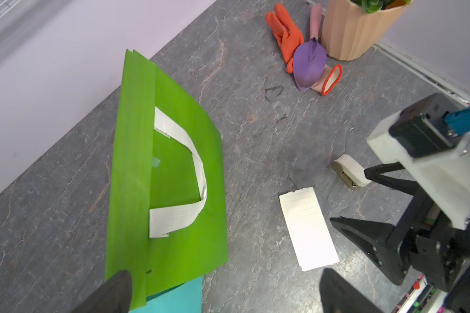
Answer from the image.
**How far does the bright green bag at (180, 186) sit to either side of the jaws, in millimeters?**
The TCP must translate sideways to align with the bright green bag at (180, 186), by 47 mm left.

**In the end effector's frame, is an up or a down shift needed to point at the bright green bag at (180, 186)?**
In the end effector's frame, pointing straight at the bright green bag at (180, 186) requires the gripper to move down.

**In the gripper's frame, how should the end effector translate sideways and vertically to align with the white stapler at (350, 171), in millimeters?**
In the tool frame, pointing the fingers straight at the white stapler at (350, 171) calls for a shift of 235 mm right and 71 mm down.

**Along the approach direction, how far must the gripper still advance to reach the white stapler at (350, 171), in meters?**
The approach-axis offset between the TCP and the white stapler at (350, 171) is 0.250 m.

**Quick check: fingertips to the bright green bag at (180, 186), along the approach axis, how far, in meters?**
Projected onto the approach axis, the distance from the fingertips to the bright green bag at (180, 186) comes to 0.137 m.

